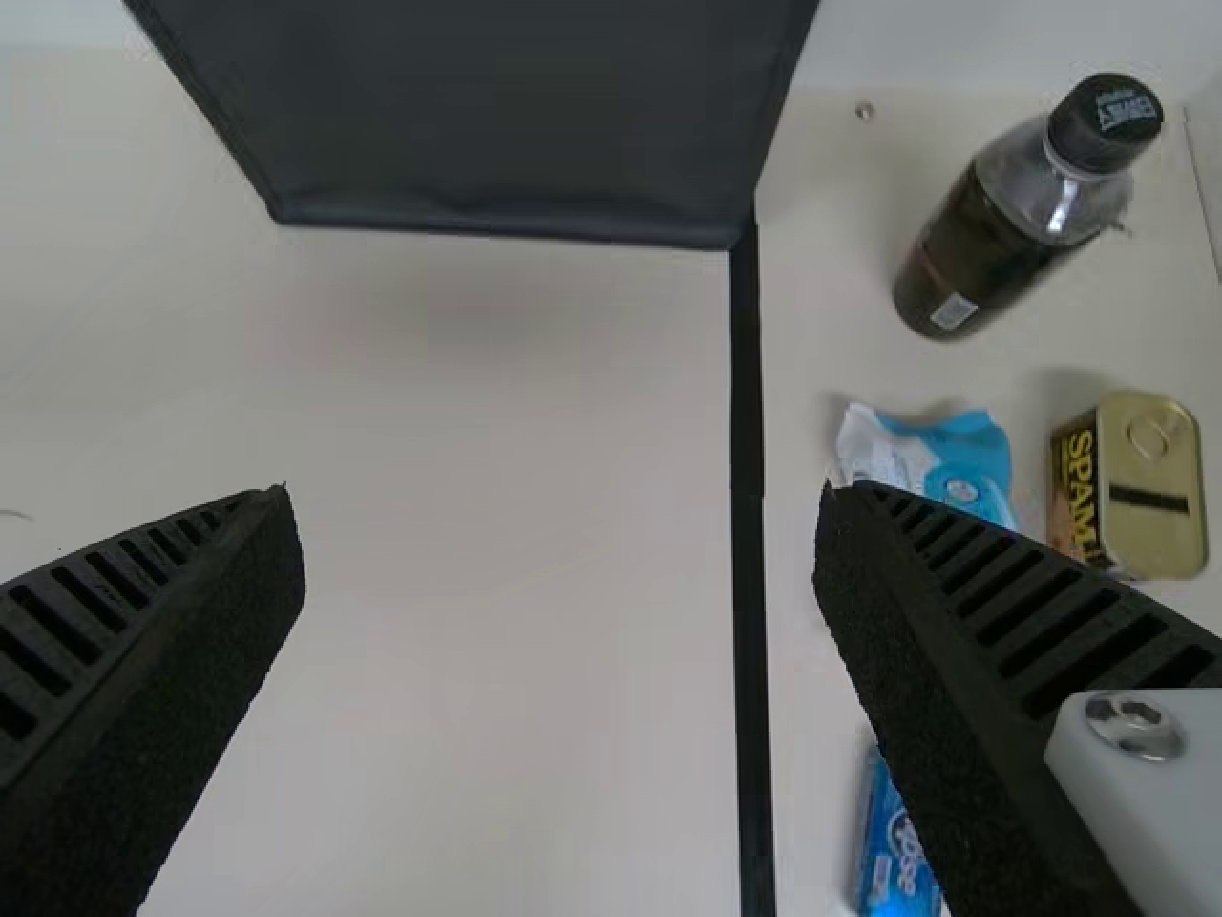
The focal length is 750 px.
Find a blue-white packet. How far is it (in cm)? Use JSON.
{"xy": [951, 463], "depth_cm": 39.7}
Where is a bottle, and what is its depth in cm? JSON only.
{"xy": [1051, 182], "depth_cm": 35.2}
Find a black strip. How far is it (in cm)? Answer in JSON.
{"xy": [757, 877], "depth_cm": 37.5}
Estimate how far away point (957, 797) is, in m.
0.070
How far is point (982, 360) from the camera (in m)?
0.474
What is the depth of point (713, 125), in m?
0.380
